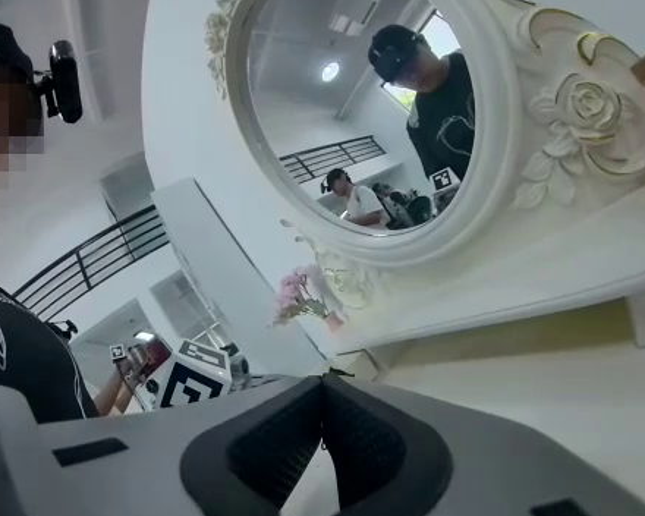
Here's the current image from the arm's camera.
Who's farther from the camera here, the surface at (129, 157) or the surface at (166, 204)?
surface at (129, 157)
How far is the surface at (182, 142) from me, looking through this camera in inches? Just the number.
41.1
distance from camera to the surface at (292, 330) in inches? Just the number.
40.9
